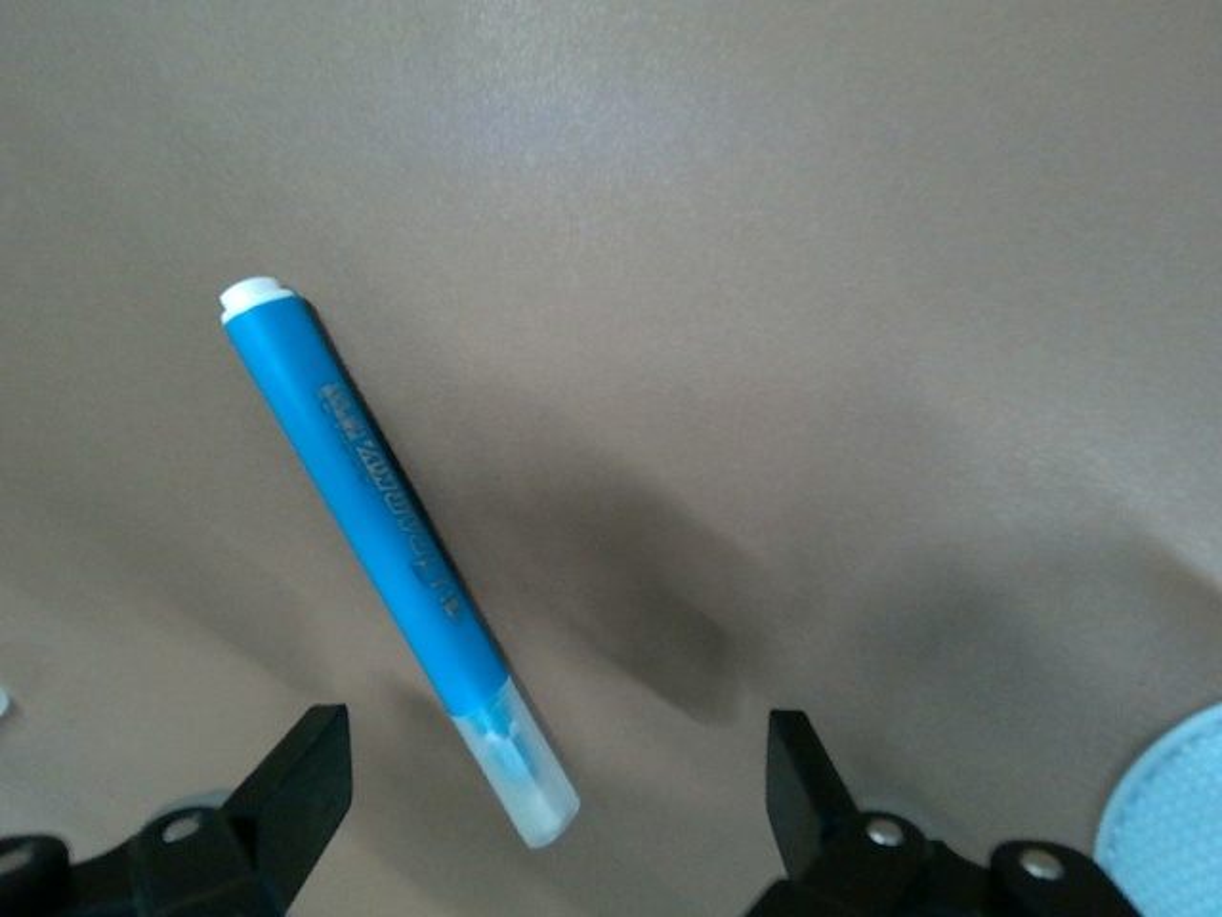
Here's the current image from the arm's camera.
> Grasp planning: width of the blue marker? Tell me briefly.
Roughly 14mm.
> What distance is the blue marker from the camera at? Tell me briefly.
138mm, roughly.
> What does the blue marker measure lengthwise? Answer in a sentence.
My estimate is 132mm.
